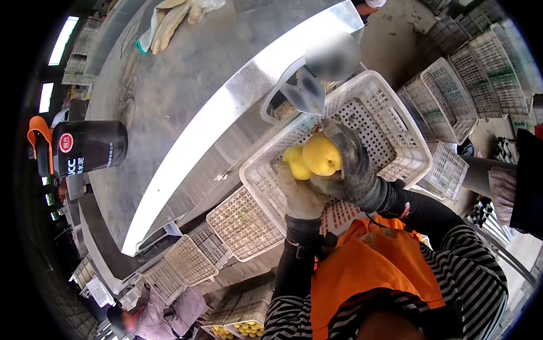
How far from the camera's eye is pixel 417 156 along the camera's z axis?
0.444m

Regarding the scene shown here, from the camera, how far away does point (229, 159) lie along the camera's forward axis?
0.538 meters

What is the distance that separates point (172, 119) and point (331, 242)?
0.368m

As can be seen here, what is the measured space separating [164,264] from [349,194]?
4.864 feet

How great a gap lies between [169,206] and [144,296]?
913mm

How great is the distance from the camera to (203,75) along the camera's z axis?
0.209 meters

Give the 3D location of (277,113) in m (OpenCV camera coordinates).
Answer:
(0.014, -0.135, 0.414)

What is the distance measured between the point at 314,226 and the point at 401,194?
175 millimetres

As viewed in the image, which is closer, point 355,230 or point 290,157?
point 290,157

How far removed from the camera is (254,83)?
8.35 inches

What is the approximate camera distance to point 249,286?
5.359 ft

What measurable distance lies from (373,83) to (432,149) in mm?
793

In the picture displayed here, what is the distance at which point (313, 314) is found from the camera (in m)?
0.192

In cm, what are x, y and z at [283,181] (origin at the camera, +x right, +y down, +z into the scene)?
(2.2, 2.0, 31.3)

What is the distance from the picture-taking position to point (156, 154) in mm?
252

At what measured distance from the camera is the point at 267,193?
1.919 ft

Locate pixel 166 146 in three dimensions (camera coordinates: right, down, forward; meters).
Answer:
(-0.166, -0.038, 0.243)

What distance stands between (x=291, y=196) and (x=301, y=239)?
0.089 metres

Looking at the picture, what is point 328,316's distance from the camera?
0.543ft
